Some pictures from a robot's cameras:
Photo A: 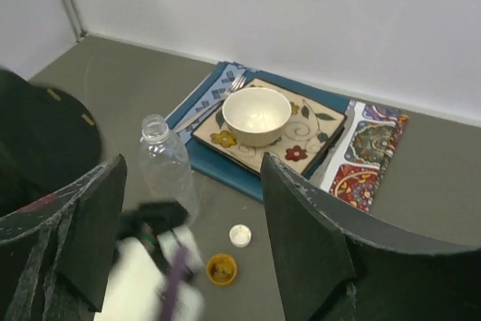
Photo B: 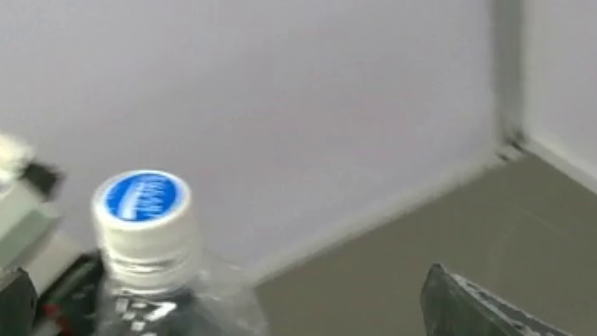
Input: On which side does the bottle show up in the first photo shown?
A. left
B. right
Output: A. left
